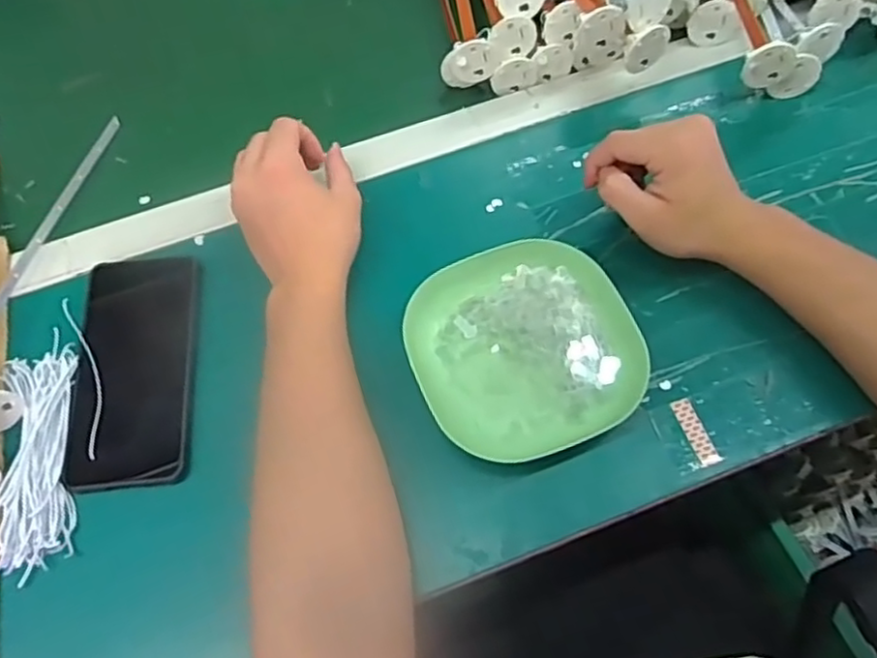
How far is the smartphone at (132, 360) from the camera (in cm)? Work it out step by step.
Edges: (139, 260), (123, 487)
Real size across the view ≈ 15.5 cm
Size in pixels = √((139 − 123)² + (487 − 260)²) = 228 px
Focal length ≈ 670 px
Distance = focal length × real size / size in pixels = 670 × 15.5 / 228 = 45.5 cm
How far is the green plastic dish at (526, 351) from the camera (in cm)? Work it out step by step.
Edges: (422, 396), (627, 305)
Real size across the view ≈ 15.0 cm
Size in pixels = √((627 − 422)² + (396 − 305)²) = 224 px
Distance = focal length × real size / size in pixels = 670 × 15.0 / 224 = 44.9 cm
